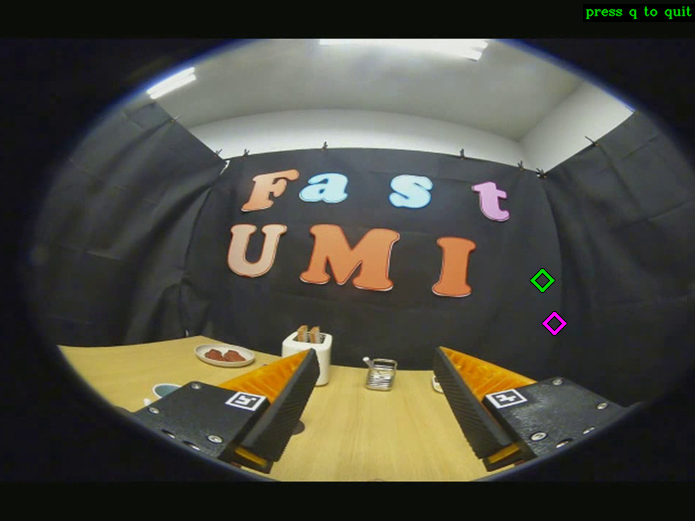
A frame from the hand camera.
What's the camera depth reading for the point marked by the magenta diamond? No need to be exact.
approx. 78 centimeters

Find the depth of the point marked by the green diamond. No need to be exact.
approx. 84 centimeters

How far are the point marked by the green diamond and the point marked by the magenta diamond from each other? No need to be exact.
approx. 26 centimeters

